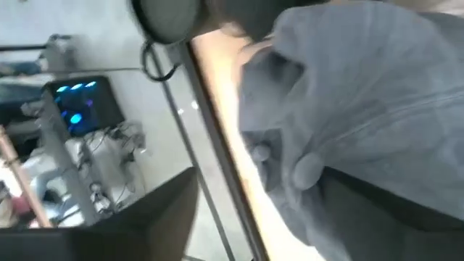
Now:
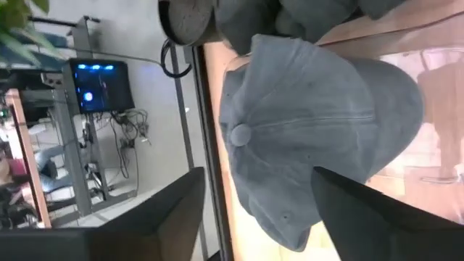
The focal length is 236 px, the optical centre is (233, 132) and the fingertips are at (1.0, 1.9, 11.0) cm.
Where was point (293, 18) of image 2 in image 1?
out of view
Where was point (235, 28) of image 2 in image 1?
[248, 6]
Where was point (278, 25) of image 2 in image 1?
out of view
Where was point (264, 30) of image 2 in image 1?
[285, 3]
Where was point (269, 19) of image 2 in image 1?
out of view
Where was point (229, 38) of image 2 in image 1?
[238, 20]
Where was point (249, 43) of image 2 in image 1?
[270, 23]
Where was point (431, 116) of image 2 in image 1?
out of view
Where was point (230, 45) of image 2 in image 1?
[239, 29]
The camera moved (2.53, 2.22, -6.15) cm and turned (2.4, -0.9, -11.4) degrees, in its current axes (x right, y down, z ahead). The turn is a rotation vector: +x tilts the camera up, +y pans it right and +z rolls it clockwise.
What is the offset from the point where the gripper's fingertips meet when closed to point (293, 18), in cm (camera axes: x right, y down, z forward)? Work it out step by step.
In image 1: out of view, so can't triangulate
Estimated depth ≈ 18.2 cm
Right of the camera = (x − centre x) × depth / focal length = (293 − 233) × 18.2 / 236 = 4.6 cm
Down from the camera = (y − centre y) × depth / focal length = (18 − 132) × 18.2 / 236 = -8.8 cm
From the fingertips = (right, down, depth) − fingertips = (4.6, -8.8, 18.2) − (1.0, 1.9, 11.0) = (3.6, -10.7, 7.2) cm
Between the fingers? no
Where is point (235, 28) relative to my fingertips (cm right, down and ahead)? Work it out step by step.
In image 1: (248, 6)
Lens distortion: small
Without the rotation = (248, 6) rotated by (-2.4, 0.9, 11.4) degrees = (275, 24)
Disparity in x = 275 − 235 = 40 px
Pixels from centre = 275 − 233 = 42 px
Depth = (focal length × move right − pixels from centre × move ahead) / disparity = (236 × 2.53 − 42 × (-6.15)) / 40 = (597.08 − (-258.3)) / 40 = 855.38 / 40 = 21.4 cm
Right of the camera = (x − centre x) × depth / focal length = (235 − 233) × 21.4 / 236 = 0.2 cm
Down from the camera = (y − centre y) × depth / focal length = (28 − 132) × 21.4 / 236 = -9.4 cm
From the fingertips = (right, down, depth) − fingertips = (0.2, -9.4, 21.4) − (1.0, 1.9, 11.0) = (-0.8, -11.3, 10.4) cm
Between the fingers? no
